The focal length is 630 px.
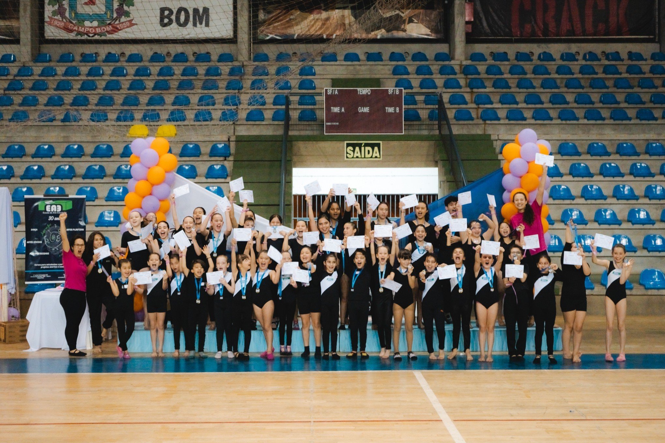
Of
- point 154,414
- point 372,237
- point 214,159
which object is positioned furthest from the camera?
point 214,159

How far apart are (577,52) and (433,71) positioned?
13.3ft

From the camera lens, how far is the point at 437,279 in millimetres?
7555

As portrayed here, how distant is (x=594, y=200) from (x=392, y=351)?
6817 mm

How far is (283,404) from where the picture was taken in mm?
5648

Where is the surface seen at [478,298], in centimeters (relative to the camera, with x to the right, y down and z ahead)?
(174, 92, 753)

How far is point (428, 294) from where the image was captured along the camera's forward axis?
755cm

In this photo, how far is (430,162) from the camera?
44.5ft

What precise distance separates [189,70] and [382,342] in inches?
417

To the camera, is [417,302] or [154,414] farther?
[417,302]

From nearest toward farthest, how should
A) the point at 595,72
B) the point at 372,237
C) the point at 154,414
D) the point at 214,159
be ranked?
the point at 154,414 → the point at 372,237 → the point at 214,159 → the point at 595,72

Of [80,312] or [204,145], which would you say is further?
[204,145]

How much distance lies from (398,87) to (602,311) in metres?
7.06

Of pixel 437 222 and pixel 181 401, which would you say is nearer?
pixel 181 401

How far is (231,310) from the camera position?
7.60 meters

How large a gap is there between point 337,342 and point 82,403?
3.32m

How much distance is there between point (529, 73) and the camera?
16.2m

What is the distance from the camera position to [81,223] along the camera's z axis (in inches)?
355

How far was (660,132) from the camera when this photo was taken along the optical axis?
1425cm

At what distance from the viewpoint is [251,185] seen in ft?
42.1

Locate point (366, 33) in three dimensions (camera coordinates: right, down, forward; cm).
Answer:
(86, -475, 1595)

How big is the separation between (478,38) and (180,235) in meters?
12.6

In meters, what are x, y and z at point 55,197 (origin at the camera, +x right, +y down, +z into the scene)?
(-3.97, -0.34, 9.02)
